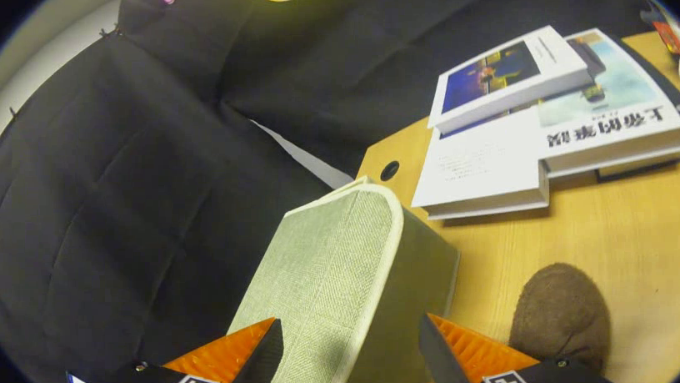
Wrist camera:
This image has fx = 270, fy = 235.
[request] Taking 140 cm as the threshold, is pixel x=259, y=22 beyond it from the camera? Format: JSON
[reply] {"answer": false}
